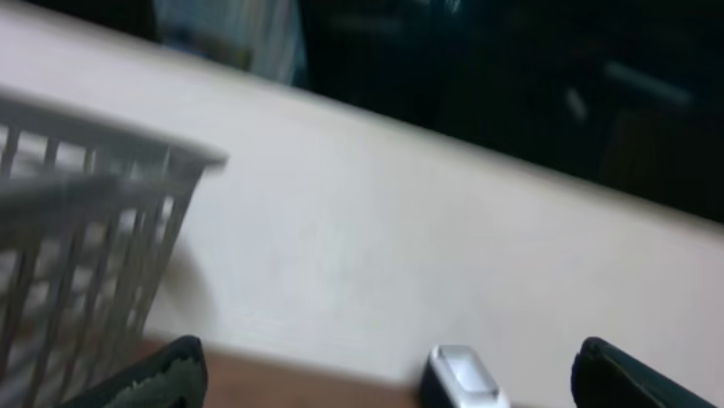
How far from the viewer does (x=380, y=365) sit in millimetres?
664

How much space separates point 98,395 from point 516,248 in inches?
25.77

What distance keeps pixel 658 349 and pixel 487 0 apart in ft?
2.112

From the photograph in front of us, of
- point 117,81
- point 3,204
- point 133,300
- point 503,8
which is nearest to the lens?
point 3,204

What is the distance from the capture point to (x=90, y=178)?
0.650ft

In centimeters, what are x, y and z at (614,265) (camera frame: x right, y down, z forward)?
(40.9, 10.0, 68.2)

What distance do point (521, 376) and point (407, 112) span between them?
460 millimetres

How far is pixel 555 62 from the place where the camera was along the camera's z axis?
0.671 meters

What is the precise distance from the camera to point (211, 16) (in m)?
0.608

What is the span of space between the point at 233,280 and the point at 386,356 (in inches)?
9.99

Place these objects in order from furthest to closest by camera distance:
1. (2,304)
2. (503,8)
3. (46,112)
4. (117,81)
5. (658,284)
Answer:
(658,284)
(503,8)
(117,81)
(46,112)
(2,304)

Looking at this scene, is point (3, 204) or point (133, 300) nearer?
point (3, 204)

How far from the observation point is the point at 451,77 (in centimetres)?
65.6

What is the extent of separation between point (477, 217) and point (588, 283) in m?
0.224

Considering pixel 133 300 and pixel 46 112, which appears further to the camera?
pixel 46 112

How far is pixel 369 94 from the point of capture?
64.4 cm

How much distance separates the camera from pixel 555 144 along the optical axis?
2.254 ft

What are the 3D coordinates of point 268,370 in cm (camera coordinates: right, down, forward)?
(-12.8, 23.0, 60.7)

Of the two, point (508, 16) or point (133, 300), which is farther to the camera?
point (508, 16)

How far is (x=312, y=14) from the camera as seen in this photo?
62.3 centimetres

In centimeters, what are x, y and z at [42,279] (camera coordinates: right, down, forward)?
(-14.1, 3.3, 20.0)

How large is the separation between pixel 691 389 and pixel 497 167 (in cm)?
54.9

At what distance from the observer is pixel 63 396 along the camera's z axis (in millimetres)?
283
